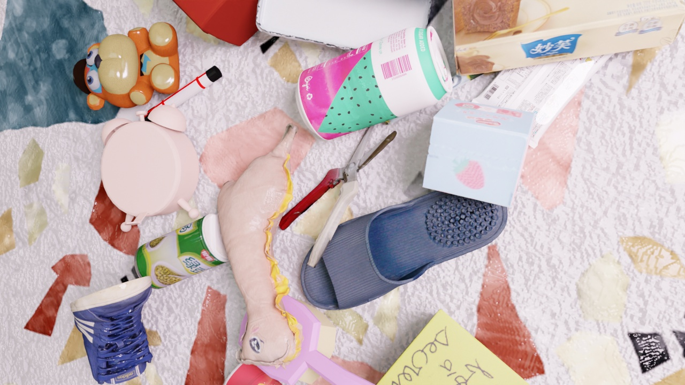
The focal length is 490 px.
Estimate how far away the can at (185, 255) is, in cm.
65.6
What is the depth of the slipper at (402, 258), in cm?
55.9
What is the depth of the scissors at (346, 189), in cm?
59.7
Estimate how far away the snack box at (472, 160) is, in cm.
51.5
